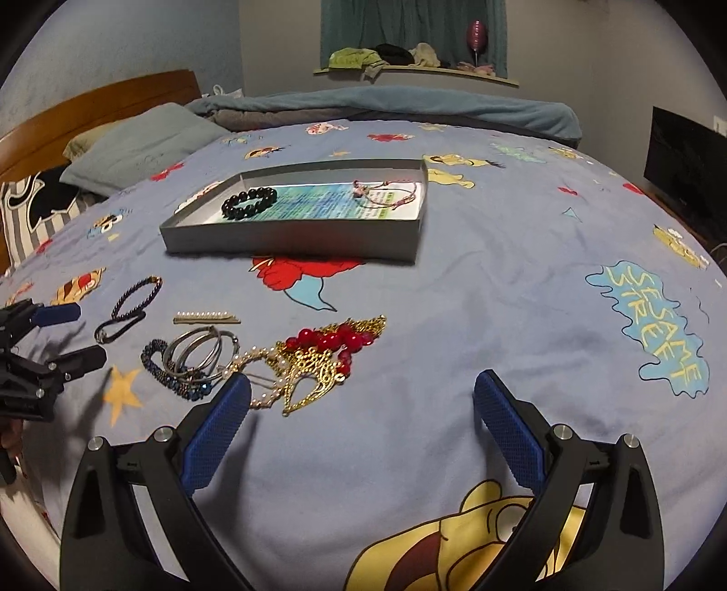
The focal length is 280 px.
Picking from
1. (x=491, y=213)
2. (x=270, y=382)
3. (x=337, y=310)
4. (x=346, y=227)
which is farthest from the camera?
(x=491, y=213)

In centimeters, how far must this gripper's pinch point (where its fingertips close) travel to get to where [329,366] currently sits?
2.1

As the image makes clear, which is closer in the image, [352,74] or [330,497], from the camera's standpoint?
[330,497]

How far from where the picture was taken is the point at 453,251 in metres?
0.23

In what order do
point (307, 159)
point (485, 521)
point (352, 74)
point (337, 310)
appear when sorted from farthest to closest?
1. point (352, 74)
2. point (307, 159)
3. point (337, 310)
4. point (485, 521)

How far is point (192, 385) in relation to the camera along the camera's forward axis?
0.14 m

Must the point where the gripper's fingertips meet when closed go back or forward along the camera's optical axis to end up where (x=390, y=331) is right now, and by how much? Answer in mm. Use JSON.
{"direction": "forward", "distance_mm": 32}

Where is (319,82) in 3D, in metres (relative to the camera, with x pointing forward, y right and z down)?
(1.754, -0.328, -1.740)

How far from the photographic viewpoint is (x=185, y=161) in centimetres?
67.6

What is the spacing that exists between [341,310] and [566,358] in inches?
5.76

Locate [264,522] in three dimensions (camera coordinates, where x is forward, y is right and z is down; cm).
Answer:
(8.4, -4.0, 9.4)

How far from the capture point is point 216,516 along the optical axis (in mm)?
83

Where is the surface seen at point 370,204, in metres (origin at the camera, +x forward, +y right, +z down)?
(0.310, 0.012, -0.108)

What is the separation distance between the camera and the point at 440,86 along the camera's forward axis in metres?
1.64

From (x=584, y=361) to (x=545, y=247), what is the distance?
0.450ft

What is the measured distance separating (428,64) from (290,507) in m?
2.52

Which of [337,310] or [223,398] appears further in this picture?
[337,310]

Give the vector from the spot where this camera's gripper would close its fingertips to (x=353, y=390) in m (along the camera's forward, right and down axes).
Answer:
(0.002, -0.004, 0.008)

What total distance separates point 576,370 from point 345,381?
0.441ft

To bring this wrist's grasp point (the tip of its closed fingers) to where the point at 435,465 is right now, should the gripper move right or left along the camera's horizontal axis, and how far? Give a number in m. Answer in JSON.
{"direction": "right", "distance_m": 0.030}

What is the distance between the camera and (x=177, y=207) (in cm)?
39.6

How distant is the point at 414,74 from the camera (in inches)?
63.53

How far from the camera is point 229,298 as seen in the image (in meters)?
0.20

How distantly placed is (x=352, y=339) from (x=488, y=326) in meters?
0.08

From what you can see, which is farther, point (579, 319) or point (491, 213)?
point (491, 213)

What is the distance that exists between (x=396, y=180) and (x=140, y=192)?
2.065 ft

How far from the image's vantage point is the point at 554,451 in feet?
0.19
